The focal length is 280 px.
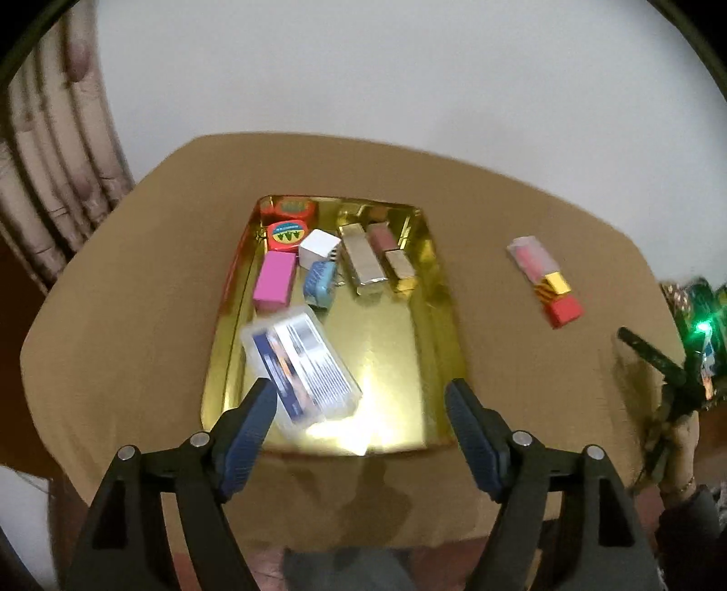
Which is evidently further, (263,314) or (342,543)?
(263,314)

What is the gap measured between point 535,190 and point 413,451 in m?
0.59

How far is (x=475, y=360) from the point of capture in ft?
0.82

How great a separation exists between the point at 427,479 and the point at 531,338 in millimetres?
191

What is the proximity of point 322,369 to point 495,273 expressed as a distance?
24.9 centimetres

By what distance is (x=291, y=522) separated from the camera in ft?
0.51

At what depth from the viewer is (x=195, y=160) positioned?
0.41 m

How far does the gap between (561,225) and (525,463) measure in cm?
54.4

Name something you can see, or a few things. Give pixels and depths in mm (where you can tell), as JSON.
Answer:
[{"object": "gold tray", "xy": [436, 282], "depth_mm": 261}, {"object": "clear case", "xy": [302, 368]}]

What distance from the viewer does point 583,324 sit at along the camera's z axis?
0.966 feet

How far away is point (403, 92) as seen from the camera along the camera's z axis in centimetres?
42.0

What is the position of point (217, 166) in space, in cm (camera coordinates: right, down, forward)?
(-25.7, -25.0, 39.7)

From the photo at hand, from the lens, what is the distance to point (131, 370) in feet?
0.64

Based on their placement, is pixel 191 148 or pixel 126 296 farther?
pixel 191 148

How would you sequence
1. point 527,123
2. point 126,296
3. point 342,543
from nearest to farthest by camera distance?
point 342,543, point 126,296, point 527,123

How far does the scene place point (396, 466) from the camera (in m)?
0.19

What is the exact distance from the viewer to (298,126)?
0.50 metres

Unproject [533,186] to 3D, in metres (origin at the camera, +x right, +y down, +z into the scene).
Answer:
(0.390, -0.278, 0.507)
